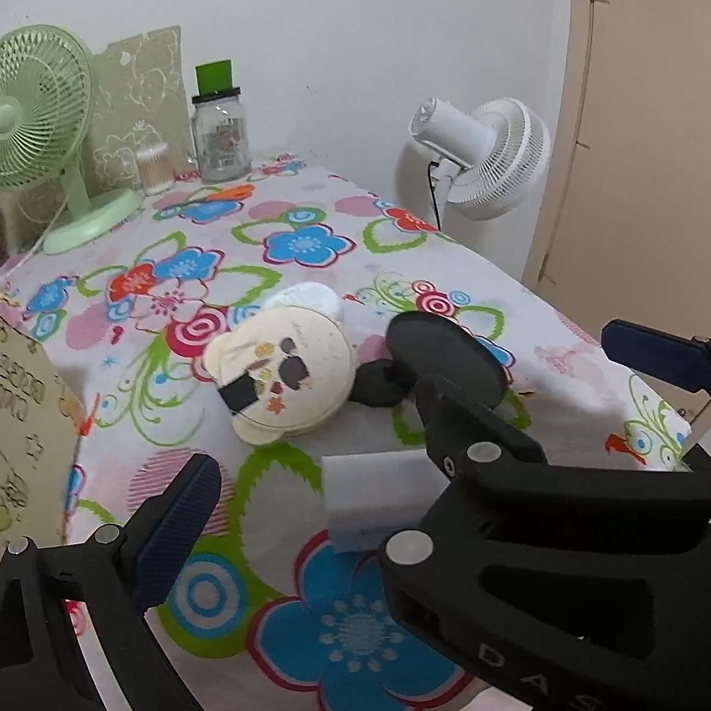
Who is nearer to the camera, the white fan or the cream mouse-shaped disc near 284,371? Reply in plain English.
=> Weighing the white fan against the cream mouse-shaped disc near 284,371 for camera distance, the nearer is the cream mouse-shaped disc.
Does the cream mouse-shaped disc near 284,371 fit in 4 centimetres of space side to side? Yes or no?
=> No.
